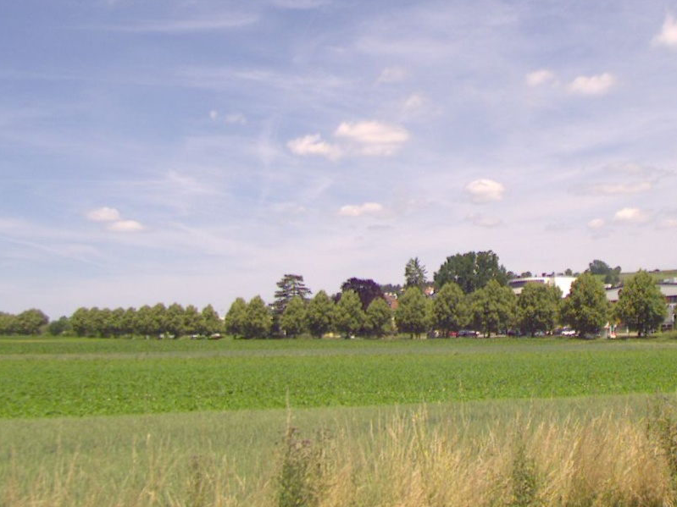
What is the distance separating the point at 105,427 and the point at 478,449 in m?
8.29

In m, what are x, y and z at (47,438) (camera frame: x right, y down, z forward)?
(-4.47, 2.79, 13.52)

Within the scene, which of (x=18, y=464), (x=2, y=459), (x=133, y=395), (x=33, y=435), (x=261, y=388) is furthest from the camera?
(x=261, y=388)

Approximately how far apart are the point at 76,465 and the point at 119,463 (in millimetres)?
685

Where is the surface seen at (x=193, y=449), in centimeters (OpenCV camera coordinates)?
(-197, 262, 1179)

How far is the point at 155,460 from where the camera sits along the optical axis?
11032 millimetres

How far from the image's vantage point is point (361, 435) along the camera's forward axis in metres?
13.2

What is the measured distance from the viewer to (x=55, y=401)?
23.6 metres

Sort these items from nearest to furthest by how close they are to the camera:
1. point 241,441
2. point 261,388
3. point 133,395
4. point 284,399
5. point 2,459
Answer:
point 2,459
point 241,441
point 284,399
point 133,395
point 261,388

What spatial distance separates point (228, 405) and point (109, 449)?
11272 millimetres

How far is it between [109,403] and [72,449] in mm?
11695

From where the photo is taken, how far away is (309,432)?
1443 centimetres

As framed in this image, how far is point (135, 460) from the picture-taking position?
1082 centimetres

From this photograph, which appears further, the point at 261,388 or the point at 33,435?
the point at 261,388

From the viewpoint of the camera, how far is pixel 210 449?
38.4ft

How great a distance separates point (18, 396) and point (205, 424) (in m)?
13.4

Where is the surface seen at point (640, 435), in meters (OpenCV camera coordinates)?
(2.86, 1.66, 7.61)

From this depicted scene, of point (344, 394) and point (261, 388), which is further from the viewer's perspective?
point (261, 388)

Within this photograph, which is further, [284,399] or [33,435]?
[284,399]

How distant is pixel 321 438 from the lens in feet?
42.7

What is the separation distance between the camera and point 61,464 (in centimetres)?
1091

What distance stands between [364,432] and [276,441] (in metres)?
1.60

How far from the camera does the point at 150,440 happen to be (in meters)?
13.3
